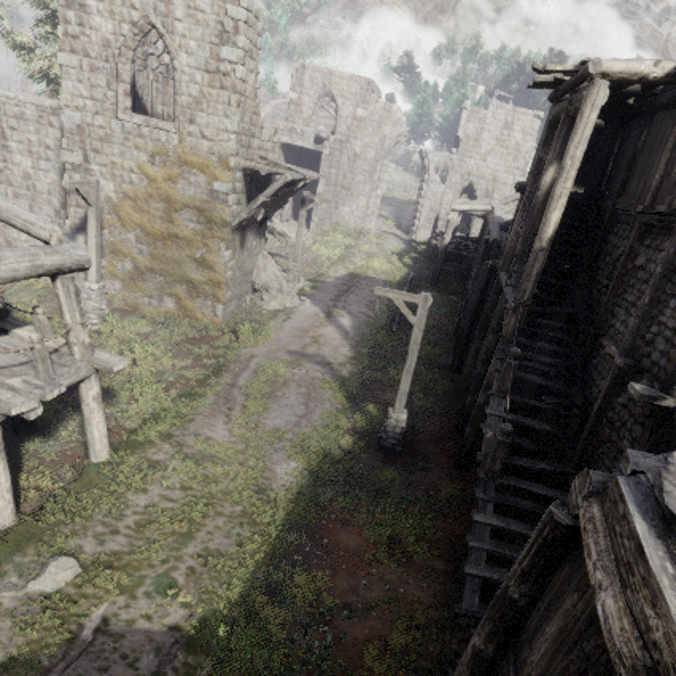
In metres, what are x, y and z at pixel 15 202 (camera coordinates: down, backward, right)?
(-5.16, -22.79, -12.59)

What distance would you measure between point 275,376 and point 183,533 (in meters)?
8.06

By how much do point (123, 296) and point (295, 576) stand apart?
15603mm

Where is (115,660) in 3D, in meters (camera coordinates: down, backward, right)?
(5.00, -7.84, -3.40)

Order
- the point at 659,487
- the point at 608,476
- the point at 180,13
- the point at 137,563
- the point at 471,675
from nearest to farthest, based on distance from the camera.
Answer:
the point at 659,487 → the point at 608,476 → the point at 471,675 → the point at 137,563 → the point at 180,13

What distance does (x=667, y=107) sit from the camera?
12.0 meters

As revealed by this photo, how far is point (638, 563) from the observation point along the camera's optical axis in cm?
374

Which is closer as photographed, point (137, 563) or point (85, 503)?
point (137, 563)

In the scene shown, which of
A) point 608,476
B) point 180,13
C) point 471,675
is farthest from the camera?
point 180,13

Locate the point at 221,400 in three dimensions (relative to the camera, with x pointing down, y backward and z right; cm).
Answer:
(198, -1609, -347)

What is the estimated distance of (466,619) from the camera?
30.0 ft

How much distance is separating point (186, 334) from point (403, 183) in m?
54.7

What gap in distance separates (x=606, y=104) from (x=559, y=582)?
1372 cm

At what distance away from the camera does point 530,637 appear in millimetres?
5482

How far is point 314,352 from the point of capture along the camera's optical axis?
2055 centimetres

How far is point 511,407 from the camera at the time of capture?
59.1ft

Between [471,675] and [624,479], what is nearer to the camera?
[624,479]

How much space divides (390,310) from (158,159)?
12612mm

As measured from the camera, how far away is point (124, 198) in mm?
20734

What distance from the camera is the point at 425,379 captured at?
1916cm

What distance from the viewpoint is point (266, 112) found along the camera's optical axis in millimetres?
74897

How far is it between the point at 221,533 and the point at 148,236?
13.8 metres

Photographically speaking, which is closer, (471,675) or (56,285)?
(471,675)
